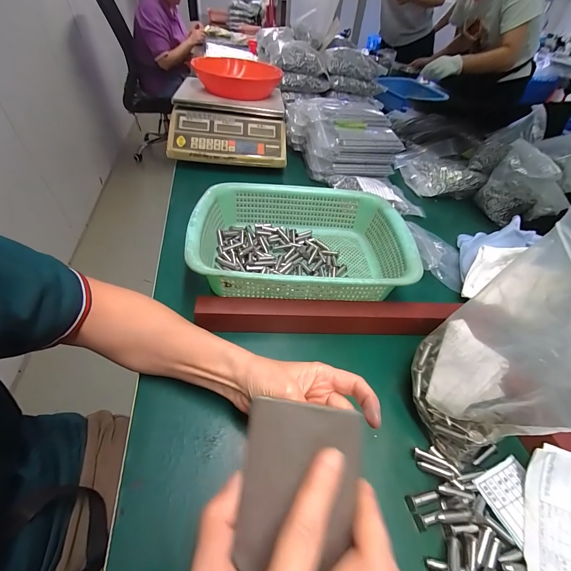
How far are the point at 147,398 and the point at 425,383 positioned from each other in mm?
285

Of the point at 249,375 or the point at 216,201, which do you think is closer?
the point at 249,375

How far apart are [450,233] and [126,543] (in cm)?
76.3

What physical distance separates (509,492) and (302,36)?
1.182 metres

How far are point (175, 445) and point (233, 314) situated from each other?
5.42 inches

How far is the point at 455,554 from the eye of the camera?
0.218 metres

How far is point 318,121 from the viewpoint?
60.8cm

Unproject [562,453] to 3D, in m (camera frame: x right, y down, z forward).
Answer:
(0.239, 0.146, 0.243)

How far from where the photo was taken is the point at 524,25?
1.030 meters

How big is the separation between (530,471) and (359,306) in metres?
0.213

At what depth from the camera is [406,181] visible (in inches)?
27.86

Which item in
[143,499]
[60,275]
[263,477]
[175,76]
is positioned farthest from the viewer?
[175,76]

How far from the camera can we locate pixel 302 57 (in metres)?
0.814

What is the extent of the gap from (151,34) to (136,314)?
6.196ft

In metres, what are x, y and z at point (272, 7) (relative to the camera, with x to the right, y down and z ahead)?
(-0.061, -1.305, 1.320)

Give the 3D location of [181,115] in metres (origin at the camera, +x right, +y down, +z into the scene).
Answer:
(-0.222, -0.363, 0.601)

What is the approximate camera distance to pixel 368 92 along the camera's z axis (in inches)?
36.39

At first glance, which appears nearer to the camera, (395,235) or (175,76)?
(395,235)

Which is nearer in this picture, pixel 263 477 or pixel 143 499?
pixel 263 477

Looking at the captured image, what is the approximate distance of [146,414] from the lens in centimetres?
27.4

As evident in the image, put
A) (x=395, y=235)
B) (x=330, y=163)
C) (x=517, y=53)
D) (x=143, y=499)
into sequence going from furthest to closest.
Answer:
(x=517, y=53), (x=330, y=163), (x=395, y=235), (x=143, y=499)

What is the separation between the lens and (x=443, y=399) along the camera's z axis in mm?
263

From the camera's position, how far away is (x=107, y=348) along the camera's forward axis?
288 millimetres
